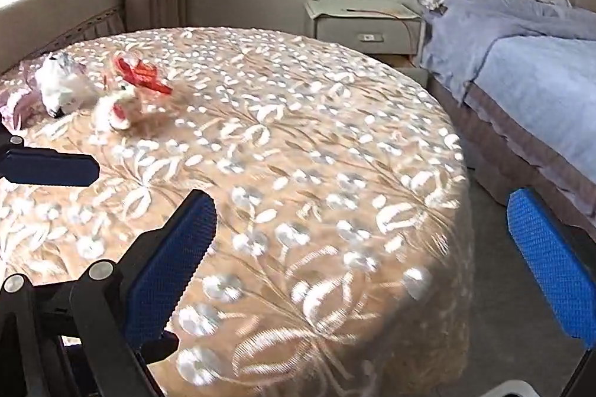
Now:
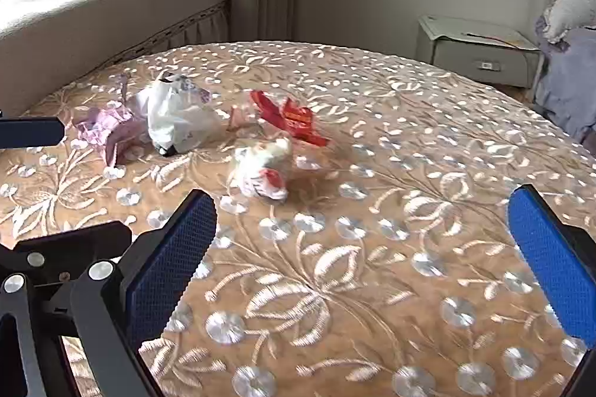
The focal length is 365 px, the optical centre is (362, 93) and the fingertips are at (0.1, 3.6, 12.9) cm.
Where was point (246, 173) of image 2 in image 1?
[103, 113]
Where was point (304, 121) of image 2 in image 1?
[150, 75]
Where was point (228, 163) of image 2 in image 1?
[99, 116]
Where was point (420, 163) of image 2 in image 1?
[246, 101]
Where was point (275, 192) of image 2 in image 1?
[120, 122]
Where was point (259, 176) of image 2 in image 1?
[110, 111]
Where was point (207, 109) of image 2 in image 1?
[85, 78]
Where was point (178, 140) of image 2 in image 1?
[63, 103]
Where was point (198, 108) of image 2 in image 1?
[77, 77]
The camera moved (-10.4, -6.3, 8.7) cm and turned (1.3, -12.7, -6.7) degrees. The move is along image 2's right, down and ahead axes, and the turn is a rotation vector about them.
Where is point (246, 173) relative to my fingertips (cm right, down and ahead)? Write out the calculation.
In image 1: (103, 113)
Lens distortion: too large to triangulate
Depth by eye ≈ 26.9 cm
Right of the camera ≈ -9.0 cm
Down from the camera ≈ 6.2 cm
Offset = (right, down, depth) - fingertips = (-9.0, 6.2, 26.9) - (0.1, 3.6, 12.9) = (-9.1, 2.6, 14.0) cm
Would the fingertips close on that exact spot? no
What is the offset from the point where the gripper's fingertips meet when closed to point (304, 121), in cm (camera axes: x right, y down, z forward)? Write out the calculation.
In image 1: (150, 75)
Lens distortion: too large to triangulate
Depth by eye ≈ 34.4 cm
Right of the camera = (x - centre x) × depth / focal length = (304 - 362) × 34.4 / 365 = -5.5 cm
Down from the camera = (y - centre y) × depth / focal length = (121 - 93) × 34.4 / 365 = 2.6 cm
Offset = (right, down, depth) - fingertips = (-5.5, 2.6, 34.4) - (0.1, 3.6, 12.9) = (-5.6, -1.0, 21.5) cm
Would the fingertips close on that exact spot? no
